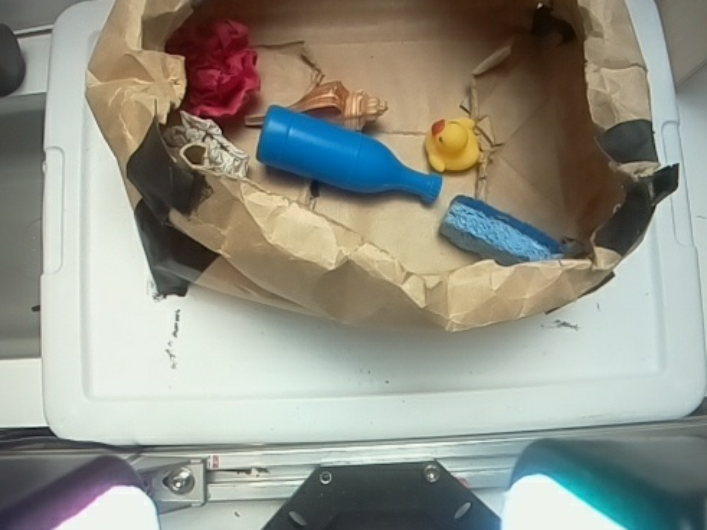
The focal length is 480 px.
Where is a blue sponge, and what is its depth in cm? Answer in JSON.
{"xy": [475, 226], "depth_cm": 26.2}
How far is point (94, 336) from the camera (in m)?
0.311
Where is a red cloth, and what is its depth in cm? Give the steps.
Location: (222, 78)
Endpoints: (203, 24), (229, 117)
Size in pixels = √((229 - 203)² + (117 - 24)²) = 97 px
Real size ≈ 5.6 cm
Depth = focal length · real size / size in pixels = 480 · 5.6 / 97 = 27.7 cm
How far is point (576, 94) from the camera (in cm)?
27.5
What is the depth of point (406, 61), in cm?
30.4
